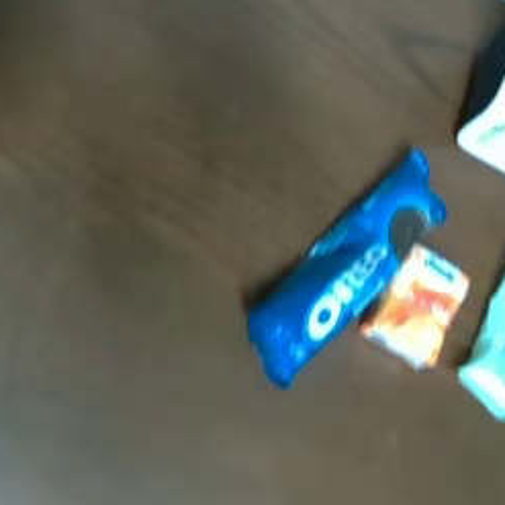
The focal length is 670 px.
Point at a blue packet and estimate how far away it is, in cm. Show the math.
Pixel: (342, 274)
Edges: (320, 239), (376, 296)
Size in pixels = sqrt((376 - 320)^2 + (296 - 239)^2) = 80 px
Physical size ≈ 5.6 cm
Distance = focal length * physical size / size in pixels = 670 * 5.6 / 80 = 46.9 cm
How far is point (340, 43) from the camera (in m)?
0.53
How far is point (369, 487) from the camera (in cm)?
44.3
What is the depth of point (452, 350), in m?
0.49
